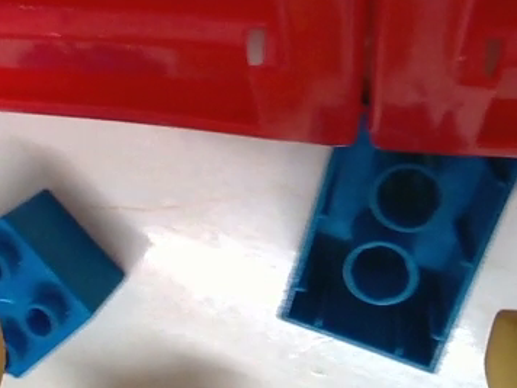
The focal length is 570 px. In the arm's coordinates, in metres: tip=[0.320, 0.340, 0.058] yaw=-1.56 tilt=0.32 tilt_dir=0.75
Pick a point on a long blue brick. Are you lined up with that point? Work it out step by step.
Long blue brick: at (401, 255)
Where the gripper would land: (285, 234)
Offset right in the picture: about 0.025 m
Offset up in the picture: about 0.008 m (measured parallel to the ground, though from here the point appears below the landing spot)
Picture right, in the arm's axes = (cos(yaw), sin(yaw)) = (cos(-1.56), sin(-1.56)) = (0.011, -1.000)
Picture up, in the arm's axes = (-sin(yaw), cos(yaw)) = (1.000, 0.011)
Move = offset right * picture right + offset up * picture up = 0.025 * (0.011, -1.000) + 0.008 * (1.000, 0.011) = (0.008, -0.025) m
Goal = tip + move = (0.320, 0.340) + (0.008, -0.025) = (0.328, 0.315) m
Length of the move = sqrt(0.008^2 + (-0.025)^2) = 0.026 m
Lined up (within 0.02 m)? 0.026 >= 0.02, so no
